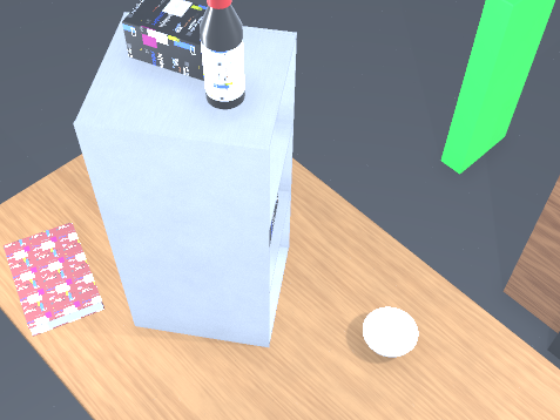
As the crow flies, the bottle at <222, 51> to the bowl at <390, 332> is 0.72 m.
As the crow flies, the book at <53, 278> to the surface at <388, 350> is 0.66 m.
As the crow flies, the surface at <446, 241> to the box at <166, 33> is 1.88 m.
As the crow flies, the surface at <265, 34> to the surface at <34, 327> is 0.72 m.
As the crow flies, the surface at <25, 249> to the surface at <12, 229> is 0.09 m.
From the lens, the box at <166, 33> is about 1.01 m away.
